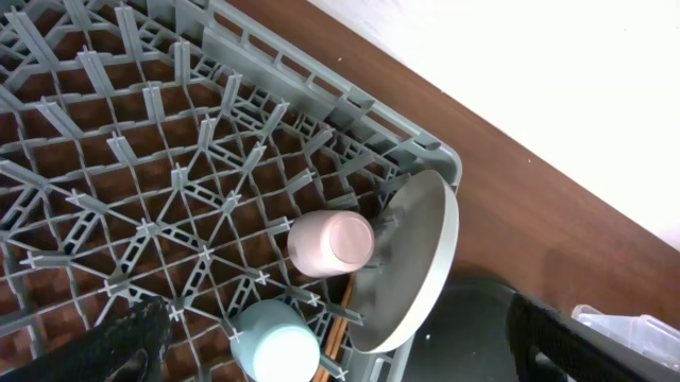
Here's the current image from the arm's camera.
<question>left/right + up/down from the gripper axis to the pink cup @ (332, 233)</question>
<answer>left by 8 millimetres, then down by 105 millimetres</answer>
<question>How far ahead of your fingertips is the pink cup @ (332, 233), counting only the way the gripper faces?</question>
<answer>201 millimetres</answer>
